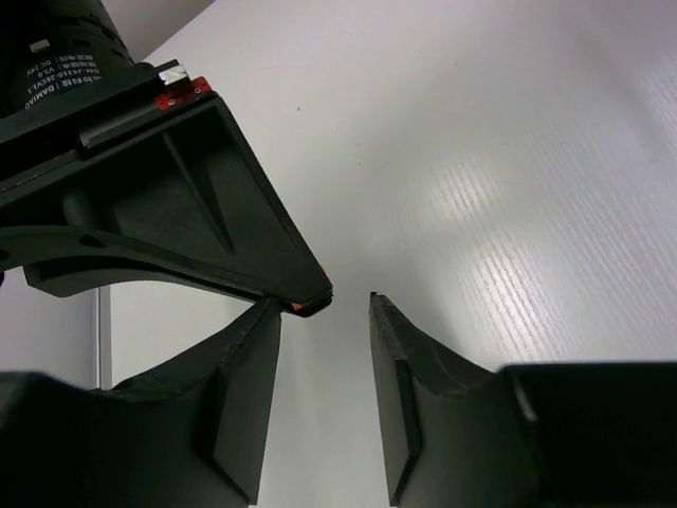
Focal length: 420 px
Query: Do you think the surface at (147, 40) or the surface at (334, 234) is closer to the camera?
Result: the surface at (334, 234)
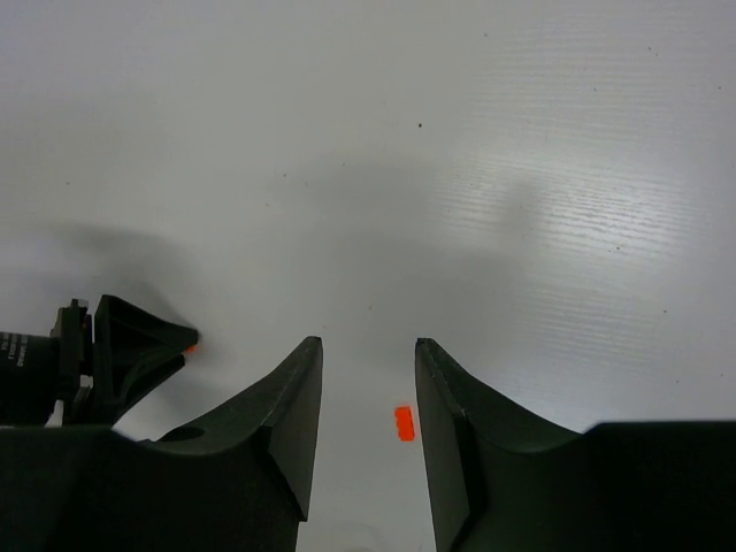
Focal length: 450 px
Query: Do you think the surface at (291, 500) or the surface at (277, 71) is closer to the camera?
Result: the surface at (291, 500)
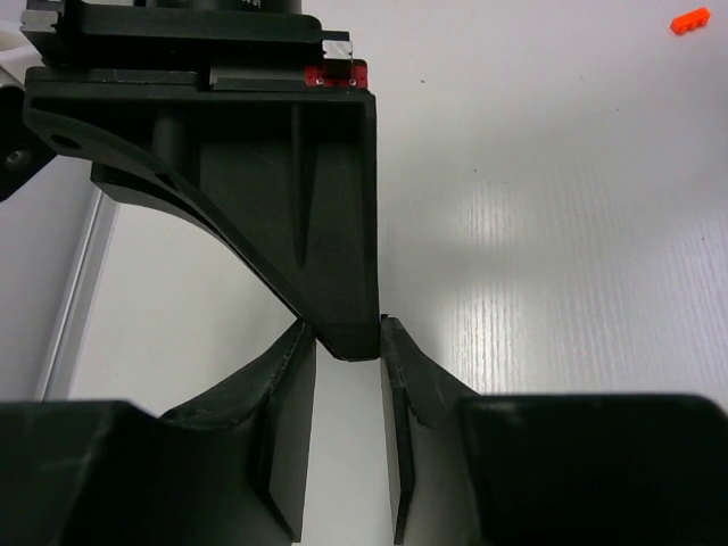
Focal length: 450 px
Query: Do you think the surface at (170, 132) or the surface at (645, 176) is closer to the camera?
Result: the surface at (170, 132)
